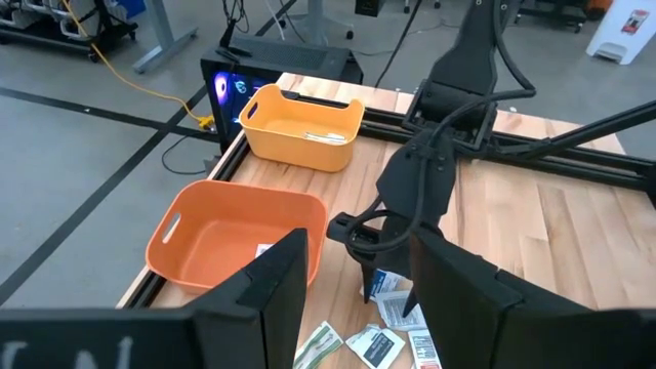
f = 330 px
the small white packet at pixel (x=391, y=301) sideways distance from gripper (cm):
right 6.7
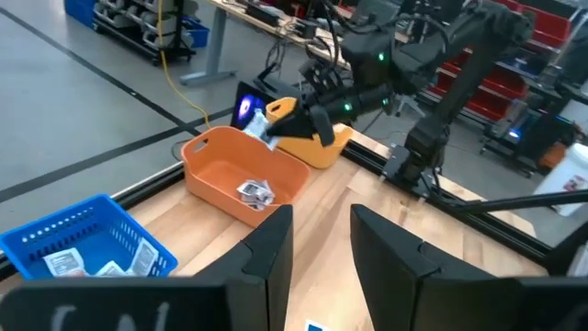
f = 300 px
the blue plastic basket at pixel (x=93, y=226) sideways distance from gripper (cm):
left 28.3
